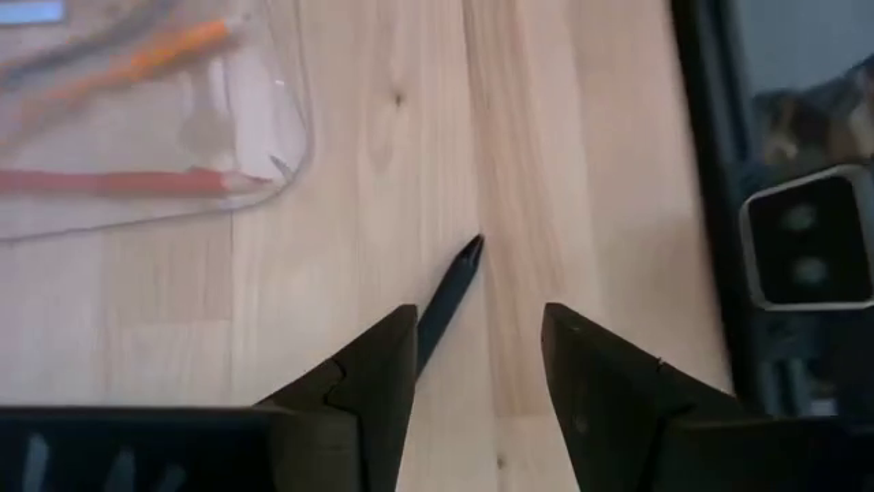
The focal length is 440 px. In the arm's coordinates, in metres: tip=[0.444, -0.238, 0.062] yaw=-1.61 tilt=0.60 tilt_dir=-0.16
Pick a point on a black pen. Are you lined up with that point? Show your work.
Black pen: at (459, 275)
Going straight down, the gripper lands at: (453, 339)
Error right in the image ≈ 0.002 m
Error up in the image ≈ 0.024 m
Image right, in the arm's axes = (cos(yaw), sin(yaw)) = (cos(-1.61), sin(-1.61)) = (-0.039, -0.999)
Image up, in the arm's axes = (-sin(yaw), cos(yaw)) = (0.999, -0.039)
Move = error right * image right + error up * image up = 0.002 * (-0.039, -0.999) + 0.024 * (0.999, -0.039) = (0.024, -0.003) m
New position = tip + move = (0.444, -0.238) + (0.024, -0.003) = (0.468, -0.241) m
Distance to move = sqrt(0.024^2 + (-0.003)^2) = 0.024 m
Lined up (within 0.02 m)? 0.024 >= 0.02, so no
